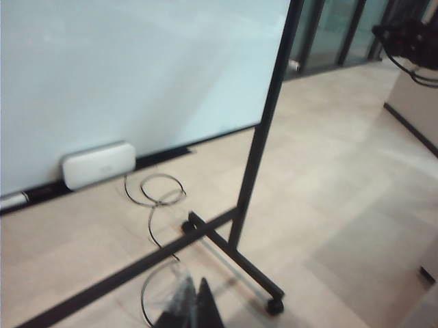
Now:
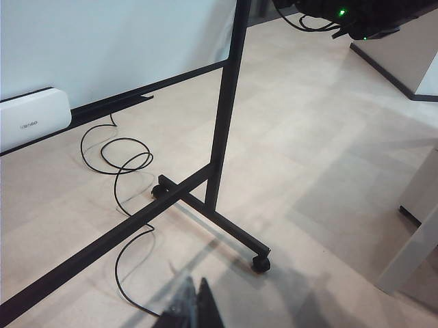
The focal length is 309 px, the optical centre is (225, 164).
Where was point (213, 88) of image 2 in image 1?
[247, 137]
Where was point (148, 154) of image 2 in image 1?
[181, 191]
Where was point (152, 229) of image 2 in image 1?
[178, 260]
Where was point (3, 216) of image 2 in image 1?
[52, 234]
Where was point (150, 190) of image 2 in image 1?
[180, 225]
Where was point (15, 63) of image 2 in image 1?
[102, 123]
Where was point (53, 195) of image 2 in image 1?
[95, 220]
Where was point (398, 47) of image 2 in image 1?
[430, 110]
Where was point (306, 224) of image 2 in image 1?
[323, 274]
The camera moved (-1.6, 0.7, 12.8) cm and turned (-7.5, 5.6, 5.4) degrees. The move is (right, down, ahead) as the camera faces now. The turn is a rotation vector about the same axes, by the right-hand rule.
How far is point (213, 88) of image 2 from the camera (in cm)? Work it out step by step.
Same point in image 1: (247, 137)
Lens distortion: small
With the camera's turn undone = (247, 137) rotated by (7.5, -5.6, -5.4) degrees = (212, 95)
Parallax in y = 95 - 88 = 7 px, too small to triangulate
Depth by eye: about 215.5 cm
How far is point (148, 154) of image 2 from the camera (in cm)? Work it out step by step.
Same point in image 1: (181, 191)
Lens distortion: small
With the camera's turn undone = (181, 191) rotated by (7.5, -5.6, -5.4) degrees = (151, 156)
Parallax in x = 151 - 148 = 3 px, too small to triangulate
Depth by eye: about 152.2 cm
